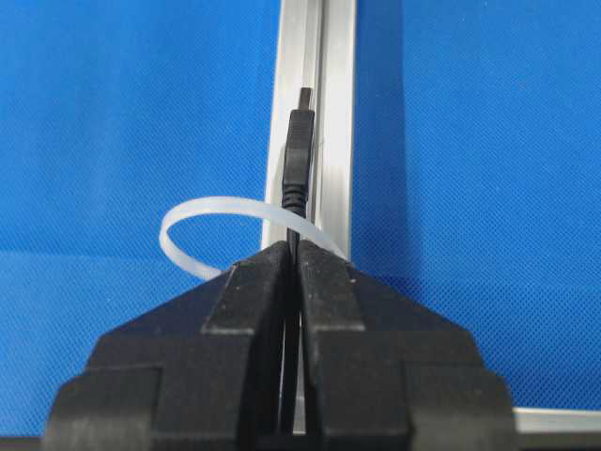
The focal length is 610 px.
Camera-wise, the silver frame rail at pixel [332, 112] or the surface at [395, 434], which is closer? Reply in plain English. In this photo, of the silver frame rail at pixel [332, 112] and the surface at [395, 434], the one closer to the camera is the surface at [395, 434].
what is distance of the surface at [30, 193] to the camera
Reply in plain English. In this image, the depth of the surface at [30, 193] is roughly 23.3 cm.
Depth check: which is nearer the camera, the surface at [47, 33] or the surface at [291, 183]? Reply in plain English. Measured from the camera, the closer of the surface at [47, 33] and the surface at [291, 183] is the surface at [291, 183].
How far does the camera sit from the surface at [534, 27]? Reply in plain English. The camera is separated from the surface at [534, 27] by 26.5 cm.
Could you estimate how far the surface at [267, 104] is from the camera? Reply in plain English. In camera coordinates, the surface at [267, 104] has a depth of 25.0 cm.
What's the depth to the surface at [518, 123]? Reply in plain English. The surface at [518, 123] sits 24.6 cm from the camera.
